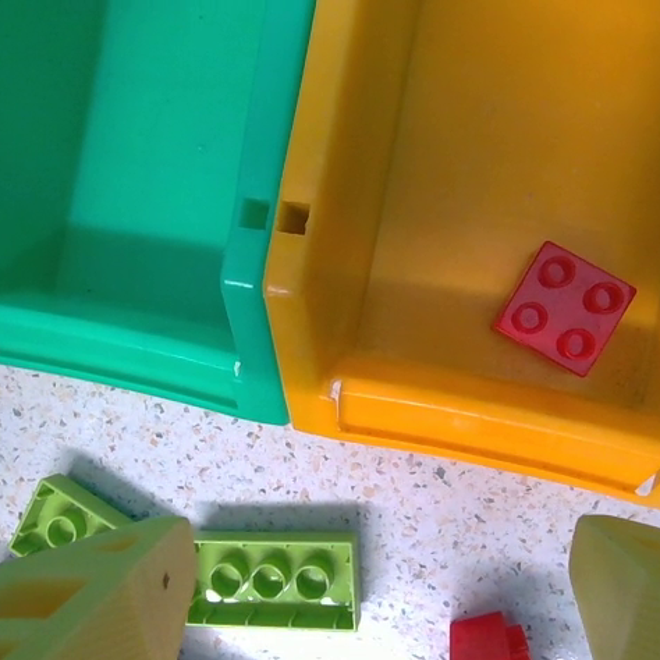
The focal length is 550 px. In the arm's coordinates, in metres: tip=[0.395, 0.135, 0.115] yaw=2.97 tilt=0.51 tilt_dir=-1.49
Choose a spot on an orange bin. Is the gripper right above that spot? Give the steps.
Orange bin: at (483, 407)
Going straight down, the gripper lands at: (413, 463)
Gap right in the picture: about 0.020 m
Gap up in the picture: about 0.018 m
Picture right, in the arm's axes = (cos(yaw), sin(yaw)) = (cos(2.97), sin(2.97)) = (-0.985, 0.171)
Picture up, in the arm's axes = (-sin(yaw), cos(yaw)) = (-0.171, -0.985)
Move = gap right * picture right + gap up * picture up = 0.020 * (-0.985, 0.171) + 0.018 * (-0.171, -0.985) = (-0.023, -0.014) m
Goal = tip + move = (0.395, 0.135) + (-0.023, -0.014) = (0.372, 0.121) m
Length of the move = sqrt((-0.023)^2 + (-0.014)^2) = 0.027 m
Lined up (within 0.02 m)? 0.027 >= 0.02, so no
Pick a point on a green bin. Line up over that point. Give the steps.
Green bin: at (93, 341)
Going straight down, the gripper lands at: (413, 463)
Gap right in the picture: about -0.098 m
Gap up in the picture: about 0.037 m
Picture right, in the arm's axes = (cos(yaw), sin(yaw)) = (cos(2.97), sin(2.97)) = (-0.985, 0.171)
Picture up, in the arm's axes = (-sin(yaw), cos(yaw)) = (-0.171, -0.985)
Move = gap right * picture right + gap up * picture up = -0.098 * (-0.985, 0.171) + 0.037 * (-0.171, -0.985) = (0.090, -0.053) m
Goal = tip + move = (0.395, 0.135) + (0.090, -0.053) = (0.485, 0.082) m
Length of the move = sqrt(0.090^2 + (-0.053)^2) = 0.104 m
Lined up already (within 0.02 m)? 0.104 >= 0.02, so no
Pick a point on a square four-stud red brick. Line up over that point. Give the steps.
Square four-stud red brick: at (564, 308)
Going straight down, the gripper lands at: (413, 463)
Gap right in the picture: about 0.046 m
Gap up in the picture: about 0.046 m
Picture right, in the arm's axes = (cos(yaw), sin(yaw)) = (cos(2.97), sin(2.97)) = (-0.985, 0.171)
Picture up, in the arm's axes = (-sin(yaw), cos(yaw)) = (-0.171, -0.985)
Move = gap right * picture right + gap up * picture up = 0.046 * (-0.985, 0.171) + 0.046 * (-0.171, -0.985) = (-0.053, -0.037) m
Goal = tip + move = (0.395, 0.135) + (-0.053, -0.037) = (0.342, 0.098) m
Length of the move = sqrt((-0.053)^2 + (-0.037)^2) = 0.065 m
Lined up already (within 0.02 m)? 0.065 >= 0.02, so no
